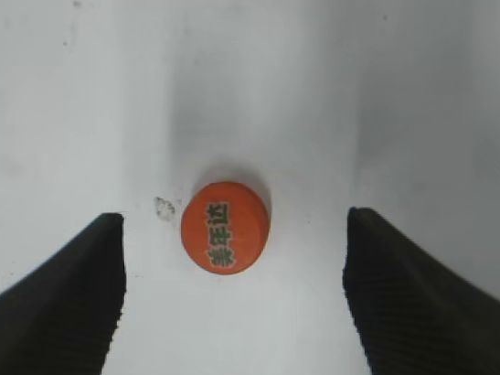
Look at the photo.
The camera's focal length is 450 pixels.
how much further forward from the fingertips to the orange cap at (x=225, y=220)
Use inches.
0.8in or so.
